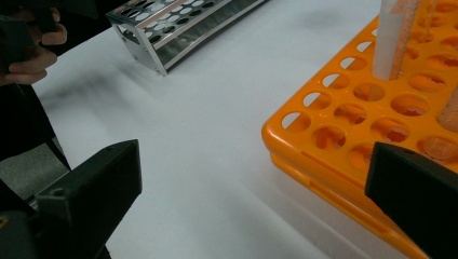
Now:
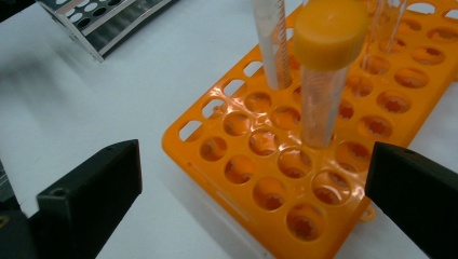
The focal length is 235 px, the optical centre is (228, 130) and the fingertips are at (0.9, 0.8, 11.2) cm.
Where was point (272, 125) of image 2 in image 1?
[396, 112]
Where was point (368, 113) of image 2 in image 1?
out of view
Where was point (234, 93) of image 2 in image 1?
[336, 85]
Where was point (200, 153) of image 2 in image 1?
[313, 142]
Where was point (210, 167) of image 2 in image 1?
[329, 155]
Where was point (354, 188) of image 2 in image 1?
out of view
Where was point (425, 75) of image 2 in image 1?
out of view
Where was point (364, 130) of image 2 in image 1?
out of view
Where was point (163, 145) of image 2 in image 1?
[265, 136]
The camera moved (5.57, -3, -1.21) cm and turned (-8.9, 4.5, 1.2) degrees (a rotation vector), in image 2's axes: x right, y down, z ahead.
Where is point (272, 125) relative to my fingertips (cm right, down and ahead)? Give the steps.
Same point in image 1: (396, 112)
Lens distortion: small
Corrected for the turn = (396, 112) rotated by (8.9, -4.5, -1.2) degrees = (372, 73)
Parallax in x = 372 − 272 = 100 px
Pixels from centre = 372 − 228 = 144 px
Depth = (focal length × move right − pixels from centre × move ahead) ÷ parallax = (235 × 5.57 − 144 × (-1.21)) ÷ 100 = (1308.95 − (-174.24)) ÷ 100 = 1483.19 ÷ 100 = 14.8 cm
Right of the camera = (x − centre x) × depth ÷ focal length = (272 − 228) × 14.8 ÷ 235 = 2.8 cm
Down from the camera = (y − centre y) × depth ÷ focal length = (125 − 130) × 14.8 ÷ 235 = -0.3 cm
Offset = (right, down, depth) − fingertips = (2.8, -0.3, 14.8) − (0.9, 0.8, 11.2) = (1.9, -1.1, 3.6) cm
Is that point where the fingertips would close? no
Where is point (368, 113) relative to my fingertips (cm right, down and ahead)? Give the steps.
Same point in image 1: out of view, so can't triangulate
Depth ≈ 13.8 cm
Right of the camera = (x − centre x) × depth ÷ focal length = (368 − 228) × 13.8 ÷ 235 = 8.2 cm
Down from the camera = (y − centre y) × depth ÷ focal length = (113 − 130) × 13.8 ÷ 235 = -1.0 cm
Offset = (right, down, depth) − fingertips = (8.2, -1.0, 13.8) − (0.9, 0.8, 11.2) = (7.3, -1.8, 2.6) cm
Is that point where the fingertips would close? no
